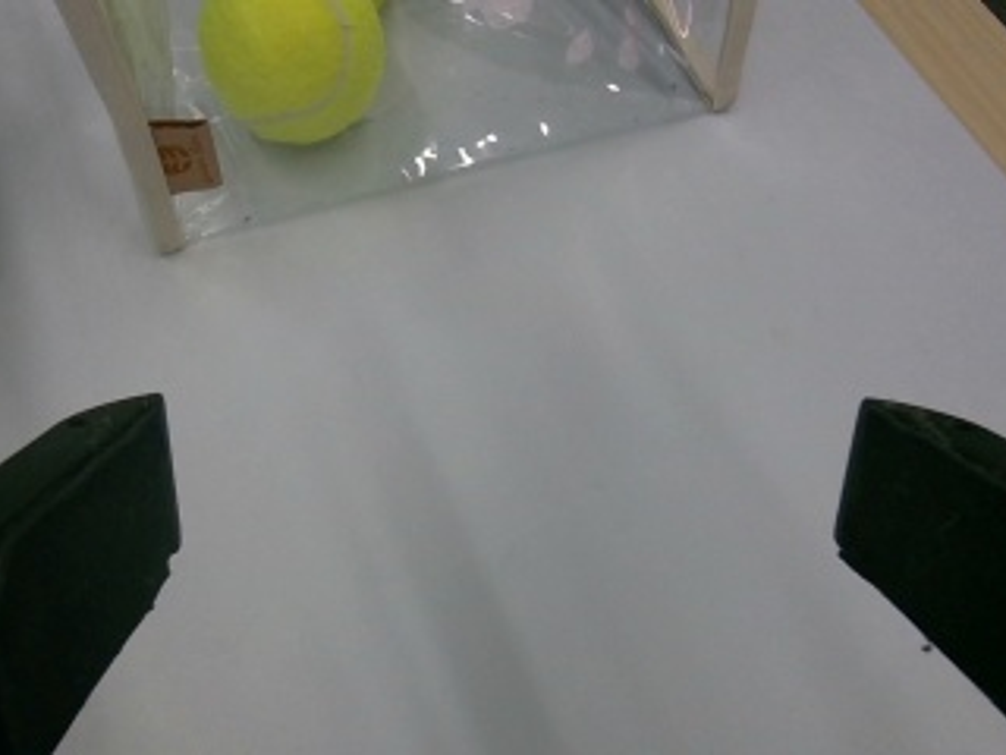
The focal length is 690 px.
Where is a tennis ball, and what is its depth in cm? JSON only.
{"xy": [293, 51], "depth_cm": 23.2}
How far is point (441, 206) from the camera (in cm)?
27.2
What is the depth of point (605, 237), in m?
0.271
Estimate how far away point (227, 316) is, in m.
0.247
